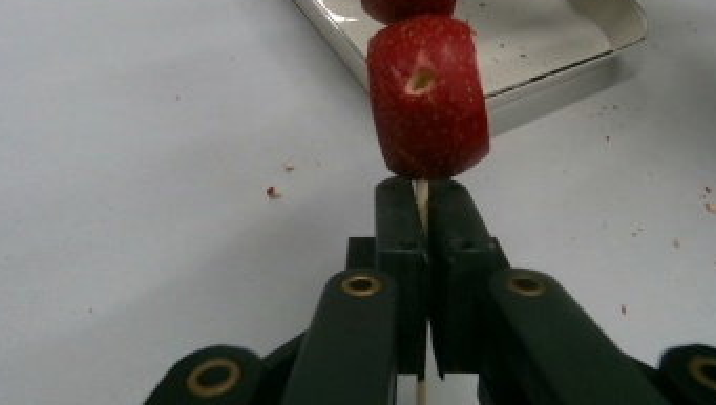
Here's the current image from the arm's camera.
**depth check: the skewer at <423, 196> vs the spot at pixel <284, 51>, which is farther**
The spot at pixel <284, 51> is more distant.

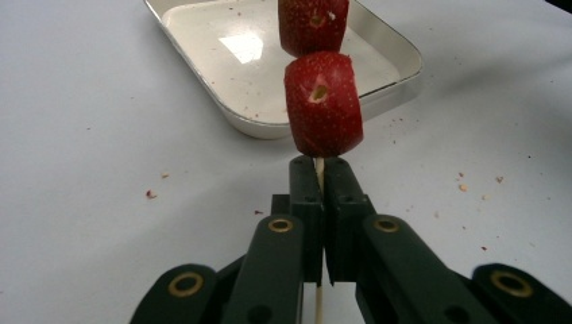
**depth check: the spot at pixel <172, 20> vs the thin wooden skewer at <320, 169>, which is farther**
The spot at pixel <172, 20> is more distant.

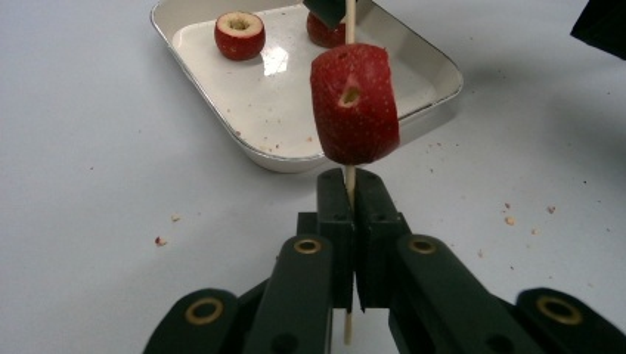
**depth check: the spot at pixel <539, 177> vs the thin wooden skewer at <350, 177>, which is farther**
The spot at pixel <539, 177> is more distant.

